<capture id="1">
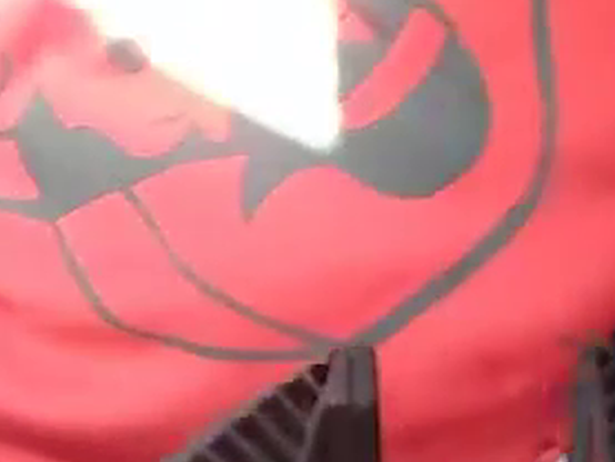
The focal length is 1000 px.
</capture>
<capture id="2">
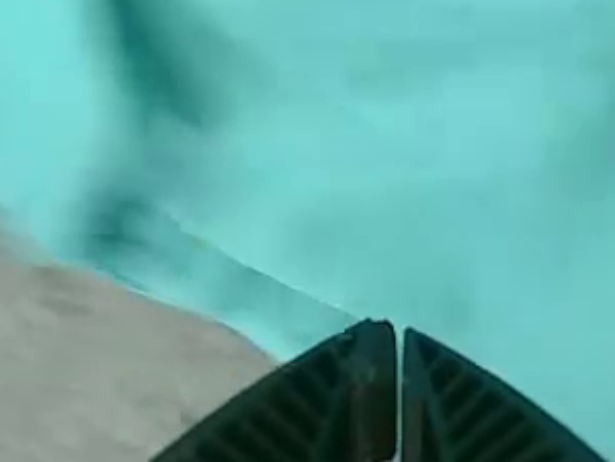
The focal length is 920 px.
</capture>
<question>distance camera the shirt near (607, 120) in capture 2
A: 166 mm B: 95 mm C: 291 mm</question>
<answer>A: 166 mm</answer>
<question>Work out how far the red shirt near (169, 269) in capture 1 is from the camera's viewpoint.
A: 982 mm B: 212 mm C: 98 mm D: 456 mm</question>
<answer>B: 212 mm</answer>
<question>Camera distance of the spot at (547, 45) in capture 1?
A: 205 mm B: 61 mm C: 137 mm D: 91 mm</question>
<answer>A: 205 mm</answer>
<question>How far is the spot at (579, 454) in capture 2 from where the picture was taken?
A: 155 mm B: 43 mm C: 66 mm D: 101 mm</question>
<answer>D: 101 mm</answer>
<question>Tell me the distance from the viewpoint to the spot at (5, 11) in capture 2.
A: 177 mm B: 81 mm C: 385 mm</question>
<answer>A: 177 mm</answer>
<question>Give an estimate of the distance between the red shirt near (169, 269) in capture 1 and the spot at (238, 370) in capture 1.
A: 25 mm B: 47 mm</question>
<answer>A: 25 mm</answer>
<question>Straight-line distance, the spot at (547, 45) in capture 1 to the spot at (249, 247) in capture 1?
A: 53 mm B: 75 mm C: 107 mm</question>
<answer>B: 75 mm</answer>
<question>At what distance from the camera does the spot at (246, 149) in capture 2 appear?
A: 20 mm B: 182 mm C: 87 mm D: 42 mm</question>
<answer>B: 182 mm</answer>
